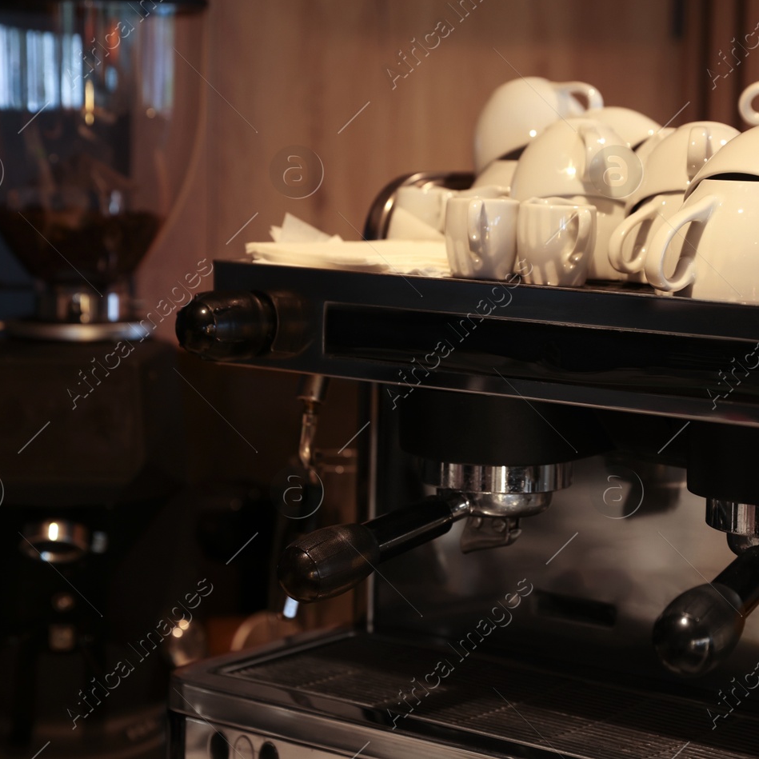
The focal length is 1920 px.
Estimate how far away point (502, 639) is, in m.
1.105
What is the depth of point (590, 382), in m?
0.908
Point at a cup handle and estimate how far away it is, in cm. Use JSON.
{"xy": [665, 241], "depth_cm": 88.4}
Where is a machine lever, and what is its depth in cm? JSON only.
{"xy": [362, 547], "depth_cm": 95.0}
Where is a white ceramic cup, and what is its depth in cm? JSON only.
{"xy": [751, 246], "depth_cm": 87.8}
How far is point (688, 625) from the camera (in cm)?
81.8
